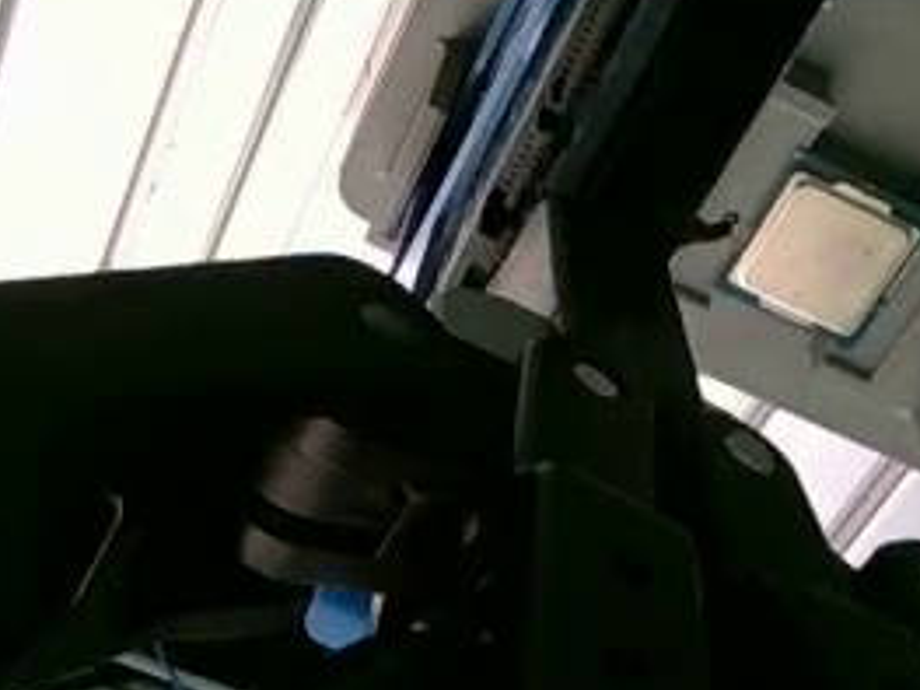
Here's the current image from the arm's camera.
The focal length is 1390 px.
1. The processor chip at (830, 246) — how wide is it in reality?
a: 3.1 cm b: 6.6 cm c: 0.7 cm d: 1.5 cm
a
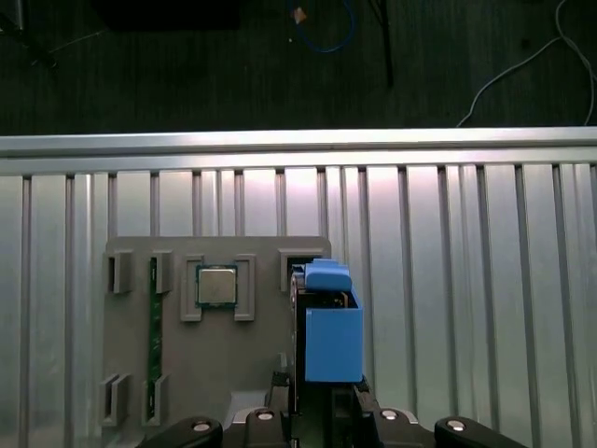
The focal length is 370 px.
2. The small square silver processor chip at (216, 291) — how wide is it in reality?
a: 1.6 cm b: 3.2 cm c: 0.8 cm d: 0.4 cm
b
